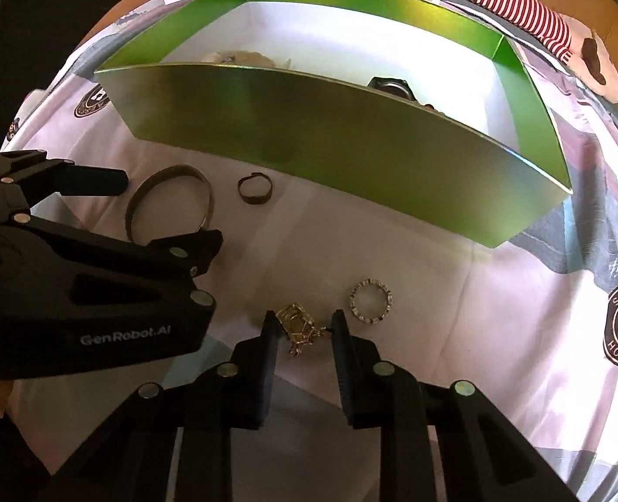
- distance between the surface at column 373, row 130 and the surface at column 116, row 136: 20.5 centimeters
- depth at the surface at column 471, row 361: 11.8 centimeters
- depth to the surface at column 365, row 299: 13.0 centimeters
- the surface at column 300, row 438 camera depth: 10.5 centimeters
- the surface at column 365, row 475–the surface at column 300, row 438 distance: 4.0 centimeters
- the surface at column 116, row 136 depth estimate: 16.8 centimeters
